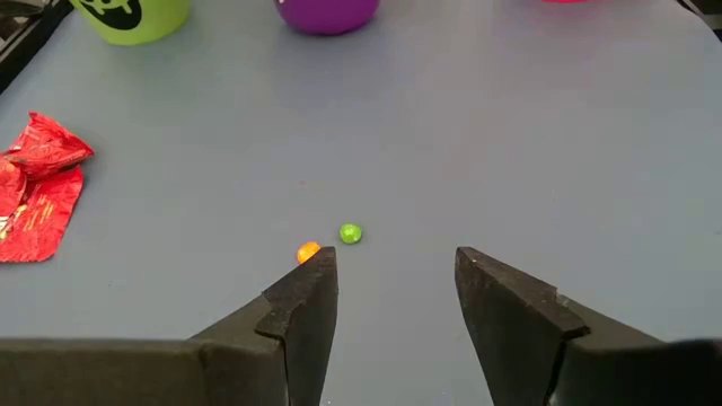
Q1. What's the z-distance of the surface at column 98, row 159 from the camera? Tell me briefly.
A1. Somewhere near 31.7 cm.

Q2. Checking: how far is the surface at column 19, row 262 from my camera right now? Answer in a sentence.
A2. The surface at column 19, row 262 sits about 26.0 cm away.

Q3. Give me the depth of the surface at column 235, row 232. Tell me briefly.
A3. Depth: 26.1 cm.

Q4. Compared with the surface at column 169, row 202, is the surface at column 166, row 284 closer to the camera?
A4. yep

